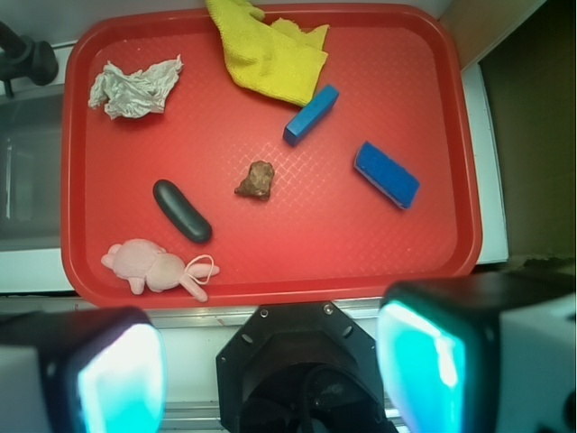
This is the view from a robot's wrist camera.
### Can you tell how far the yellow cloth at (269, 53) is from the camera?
The yellow cloth at (269, 53) has a depth from the camera of 30.1 cm.

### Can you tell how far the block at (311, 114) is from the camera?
The block at (311, 114) has a depth from the camera of 29.4 cm.

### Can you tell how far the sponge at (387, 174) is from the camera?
The sponge at (387, 174) has a depth from the camera of 30.2 cm.

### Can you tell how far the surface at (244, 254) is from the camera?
The surface at (244, 254) has a depth from the camera of 30.4 cm.

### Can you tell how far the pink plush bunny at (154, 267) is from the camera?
The pink plush bunny at (154, 267) has a depth from the camera of 27.5 cm.

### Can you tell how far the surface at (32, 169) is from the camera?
The surface at (32, 169) has a depth from the camera of 32.3 cm.

